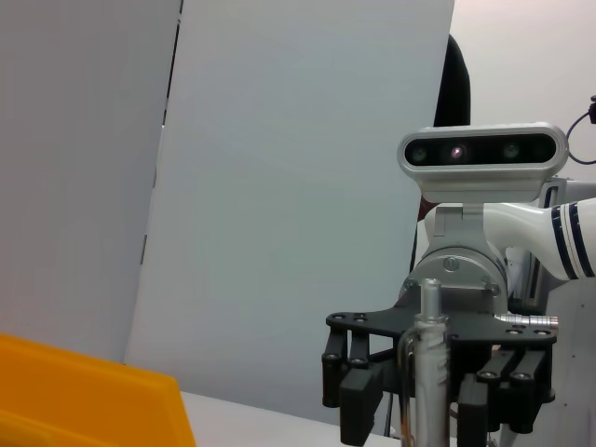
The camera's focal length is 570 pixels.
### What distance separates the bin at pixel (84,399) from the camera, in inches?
17.6 in from the camera.

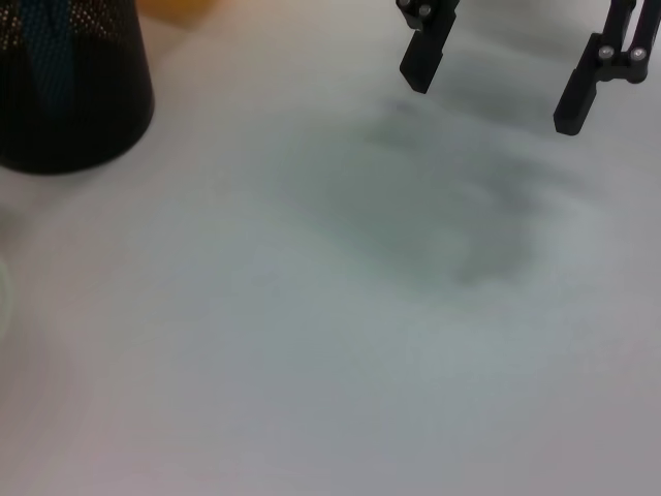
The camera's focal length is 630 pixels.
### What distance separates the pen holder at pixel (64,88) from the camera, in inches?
9.2 in from the camera.

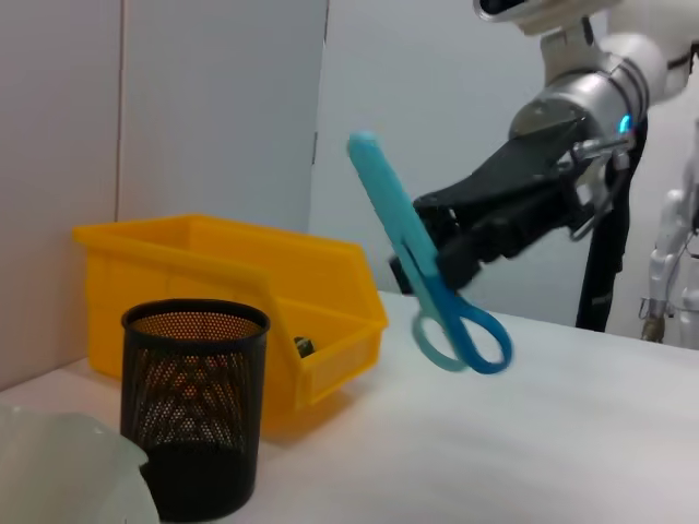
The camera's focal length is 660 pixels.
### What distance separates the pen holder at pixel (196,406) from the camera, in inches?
13.8 in from the camera.

